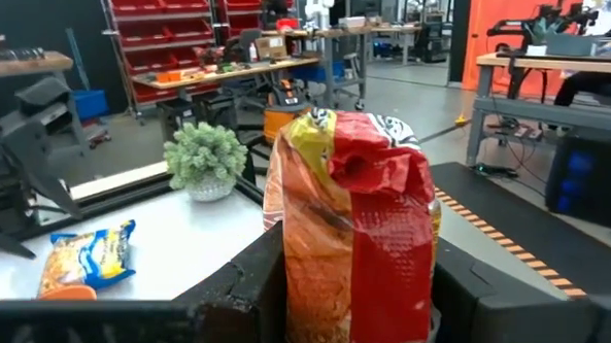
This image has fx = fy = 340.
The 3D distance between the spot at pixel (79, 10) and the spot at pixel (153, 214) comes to 409.3 cm.
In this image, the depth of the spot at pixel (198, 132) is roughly 57.8 cm.
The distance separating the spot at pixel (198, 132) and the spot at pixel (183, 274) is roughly 24.4 cm.
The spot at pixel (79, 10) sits 356.4 cm from the camera.
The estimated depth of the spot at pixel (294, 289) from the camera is 7.5 cm.
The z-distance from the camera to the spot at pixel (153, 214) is 59.7 cm.
